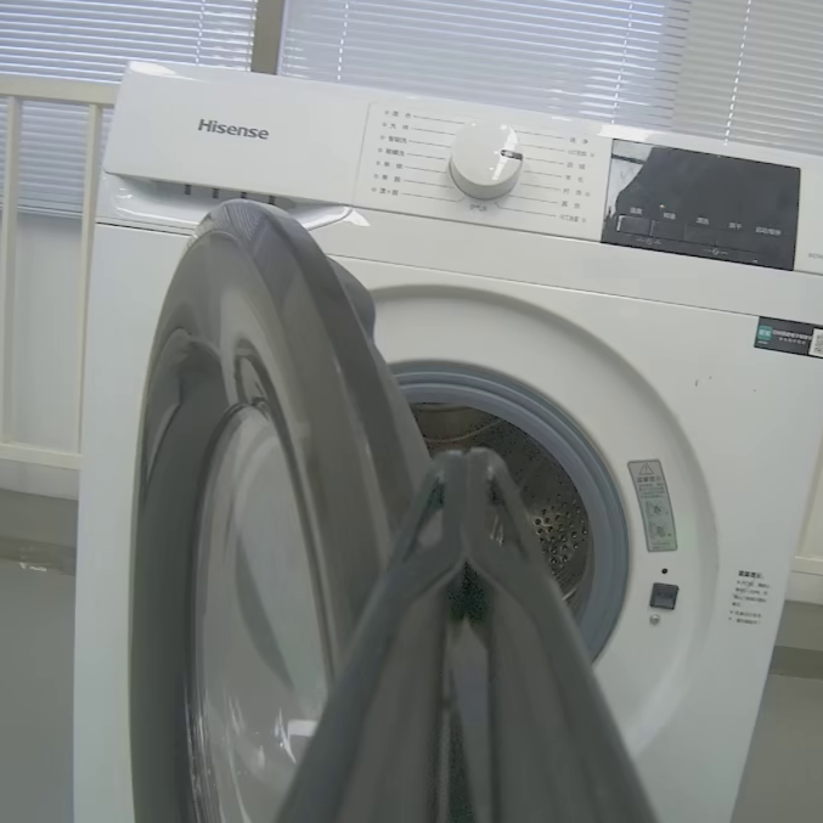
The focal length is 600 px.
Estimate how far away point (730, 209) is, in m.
0.45
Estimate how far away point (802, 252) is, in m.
0.45
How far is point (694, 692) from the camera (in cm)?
49.2
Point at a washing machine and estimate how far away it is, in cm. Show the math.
Location: (564, 304)
Edge pixels: (83, 438), (801, 515)
Apparent size = sqrt((801 - 83)**2 + (515 - 438)**2) = 722 px
True size ~ 58.2 cm
Depth = focal length * true size / apparent size = 600 * 58.2 / 722 = 48.4 cm
